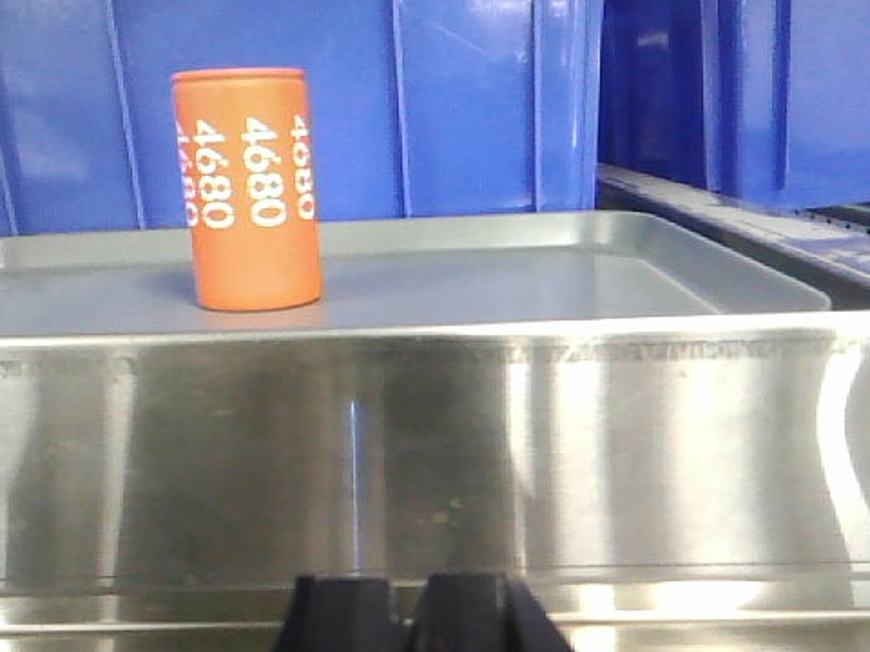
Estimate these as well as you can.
would the orange capacitor be more than 100 millimeters across
Yes or no?
No
Before I go further, how long is the orange capacitor, in mm?
82
